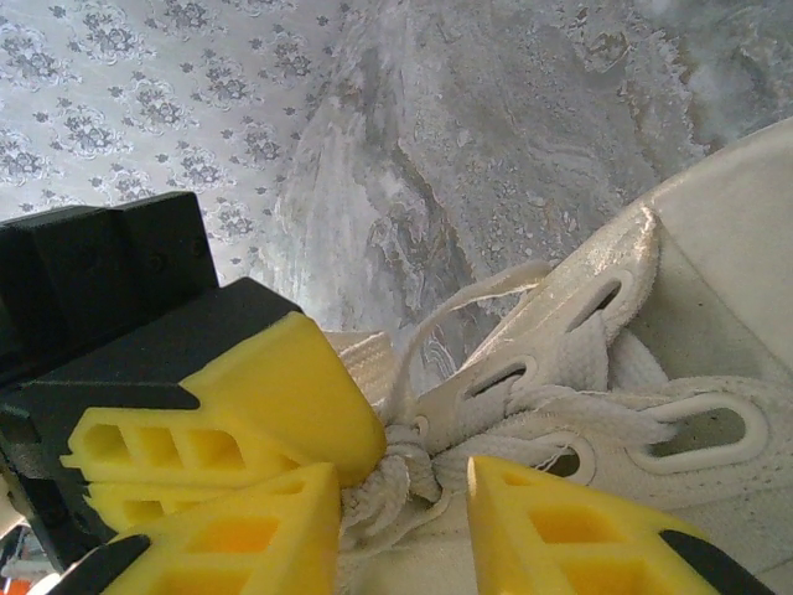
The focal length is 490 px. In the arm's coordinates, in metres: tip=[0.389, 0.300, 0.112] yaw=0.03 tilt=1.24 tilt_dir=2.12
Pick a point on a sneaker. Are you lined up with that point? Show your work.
Sneaker: at (694, 372)
Spot straight below the gripper: (672, 506)
Error right in the image ≈ 0.040 m
Error up in the image ≈ 0.018 m
Image right, in the arm's axes = (cos(yaw), sin(yaw)) = (cos(0.03), sin(0.03)) = (1.000, 0.030)
Image up, in the arm's axes = (-sin(yaw), cos(yaw)) = (-0.030, 1.000)
Move = error right × image right + error up × image up = 0.040 × (1.000, 0.030) + 0.018 × (-0.030, 1.000) = (0.039, 0.019) m
Target = tip + move = (0.389, 0.300) + (0.039, 0.019) = (0.428, 0.319) m
Length of the move = √(0.039² + 0.019²) = 0.043 m
Lined up (within 0.02 m)? 0.043 ≥ 0.02, so no
